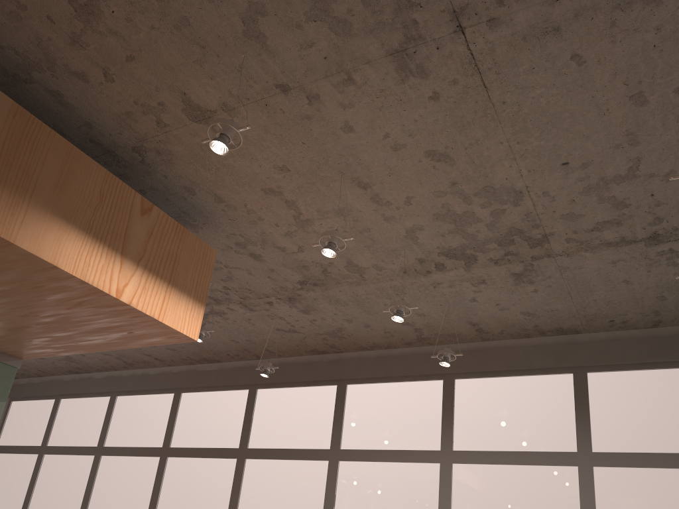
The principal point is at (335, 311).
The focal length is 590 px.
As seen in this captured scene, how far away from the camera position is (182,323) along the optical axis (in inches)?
124

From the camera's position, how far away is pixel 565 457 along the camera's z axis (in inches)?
165

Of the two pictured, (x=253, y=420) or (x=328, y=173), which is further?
(x=253, y=420)

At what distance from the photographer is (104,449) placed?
657 centimetres

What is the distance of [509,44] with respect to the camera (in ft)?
7.08

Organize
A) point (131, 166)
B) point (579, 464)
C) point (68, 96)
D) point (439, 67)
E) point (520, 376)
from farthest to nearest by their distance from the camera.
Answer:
point (520, 376) > point (579, 464) > point (131, 166) > point (68, 96) > point (439, 67)

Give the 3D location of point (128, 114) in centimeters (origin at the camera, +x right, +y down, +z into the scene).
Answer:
(-97, -92, 275)

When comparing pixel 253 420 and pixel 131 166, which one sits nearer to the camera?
pixel 131 166

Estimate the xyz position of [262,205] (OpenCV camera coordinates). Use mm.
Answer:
(-412, -606, 3337)

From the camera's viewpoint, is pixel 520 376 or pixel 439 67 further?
pixel 520 376

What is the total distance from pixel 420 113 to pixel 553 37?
611 millimetres

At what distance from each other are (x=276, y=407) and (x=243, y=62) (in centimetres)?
384

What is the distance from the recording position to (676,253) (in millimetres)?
3326

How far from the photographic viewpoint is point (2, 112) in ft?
7.85

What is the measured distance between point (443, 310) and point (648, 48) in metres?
2.48

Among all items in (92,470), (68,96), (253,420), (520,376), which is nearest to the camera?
(68,96)

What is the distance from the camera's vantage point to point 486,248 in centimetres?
351

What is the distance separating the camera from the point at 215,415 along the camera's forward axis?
19.6 ft

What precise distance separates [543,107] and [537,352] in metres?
2.54

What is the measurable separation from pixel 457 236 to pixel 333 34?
154 cm

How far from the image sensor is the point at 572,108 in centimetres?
241

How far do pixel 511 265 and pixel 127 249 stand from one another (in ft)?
7.42

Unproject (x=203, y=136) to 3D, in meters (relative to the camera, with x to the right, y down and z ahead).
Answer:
(-0.64, -0.85, 2.84)
